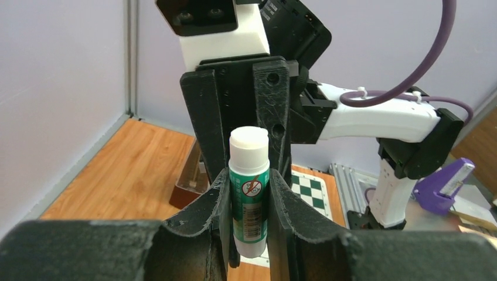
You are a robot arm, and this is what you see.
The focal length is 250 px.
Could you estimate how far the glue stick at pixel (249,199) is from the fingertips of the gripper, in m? 0.032
